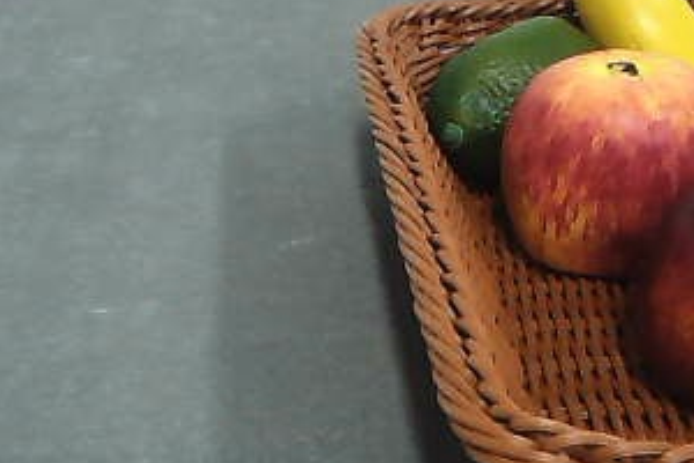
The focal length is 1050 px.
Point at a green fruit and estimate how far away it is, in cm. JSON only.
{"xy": [477, 86], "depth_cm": 38.6}
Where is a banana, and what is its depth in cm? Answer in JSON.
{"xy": [632, 5], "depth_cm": 39.4}
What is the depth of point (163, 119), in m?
0.509
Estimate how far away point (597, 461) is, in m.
0.211
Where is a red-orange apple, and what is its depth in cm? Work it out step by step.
Pixel: (616, 133)
Edges: (520, 239), (686, 64)
Size in the image = sqrt((686 - 520)**2 + (239 - 64)**2) = 241 px
Real size ~ 7.4 cm
Depth = focal length * real size / size in the image = 1050 * 7.4 / 241 = 32.2 cm
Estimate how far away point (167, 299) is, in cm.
37.6
